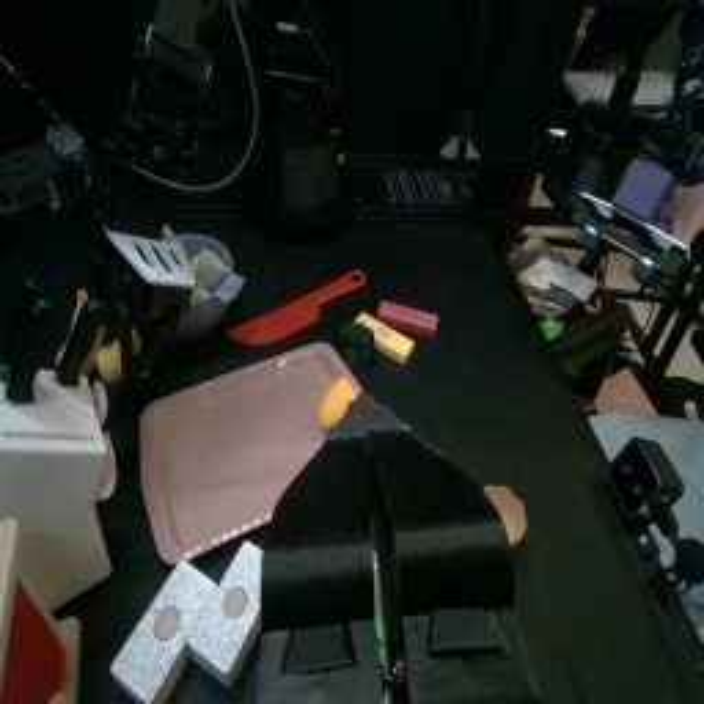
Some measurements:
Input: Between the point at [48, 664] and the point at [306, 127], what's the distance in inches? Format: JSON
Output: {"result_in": 22.5}
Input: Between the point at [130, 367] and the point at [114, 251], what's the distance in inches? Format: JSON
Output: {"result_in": 3.7}
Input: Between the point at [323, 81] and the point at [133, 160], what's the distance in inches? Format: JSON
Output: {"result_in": 14.1}
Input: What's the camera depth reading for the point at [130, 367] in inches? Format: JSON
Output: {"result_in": 16.3}
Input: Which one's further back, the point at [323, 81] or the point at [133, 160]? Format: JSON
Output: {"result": "point at [323, 81]"}
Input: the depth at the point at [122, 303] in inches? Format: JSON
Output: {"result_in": 14.5}
